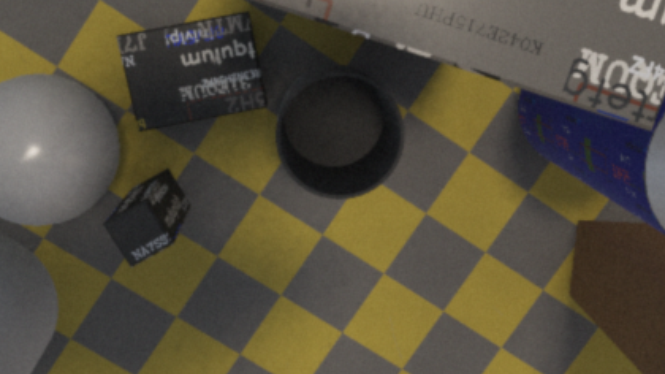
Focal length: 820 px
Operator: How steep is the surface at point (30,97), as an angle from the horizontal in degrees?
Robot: 53°
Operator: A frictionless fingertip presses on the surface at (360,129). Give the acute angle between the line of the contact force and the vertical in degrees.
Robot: 0°
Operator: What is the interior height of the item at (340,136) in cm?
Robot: 5cm
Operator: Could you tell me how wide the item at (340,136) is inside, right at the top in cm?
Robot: 4cm
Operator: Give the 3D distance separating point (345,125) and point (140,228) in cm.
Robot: 10cm
